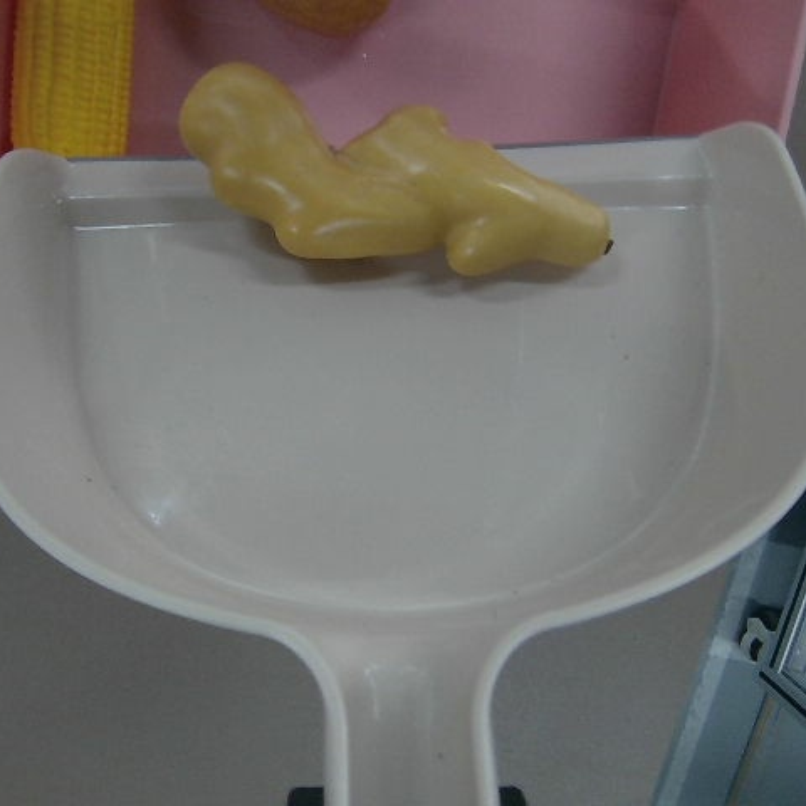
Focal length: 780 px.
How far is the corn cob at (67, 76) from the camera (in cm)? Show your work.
Actual size: about 4.8 cm
Edge pixels: (14, 75), (130, 79)
Size in pixels = sqrt((130 - 14)^2 + (79 - 75)^2) = 116 px
Distance = focal length * actual size / size in pixels = 780 * 4.8 / 116 = 32.3 cm
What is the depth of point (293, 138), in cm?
21.2
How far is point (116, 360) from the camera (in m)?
0.220
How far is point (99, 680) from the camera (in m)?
0.423
